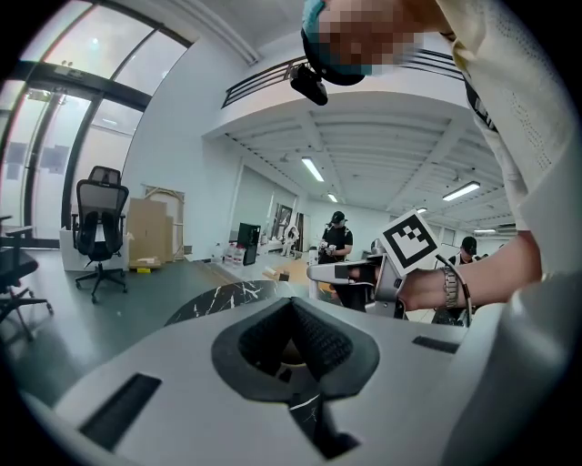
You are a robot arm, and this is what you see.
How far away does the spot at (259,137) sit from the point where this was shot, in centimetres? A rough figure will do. 271 centimetres from the camera.
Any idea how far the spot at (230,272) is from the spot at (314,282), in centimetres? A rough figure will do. They're about 319 centimetres apart.
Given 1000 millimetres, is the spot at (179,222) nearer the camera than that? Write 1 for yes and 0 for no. 0
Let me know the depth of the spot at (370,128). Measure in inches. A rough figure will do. I'd say 67 inches.
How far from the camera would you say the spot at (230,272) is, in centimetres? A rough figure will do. Looks like 294 centimetres.
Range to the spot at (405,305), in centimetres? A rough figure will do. The depth is 15 centimetres.
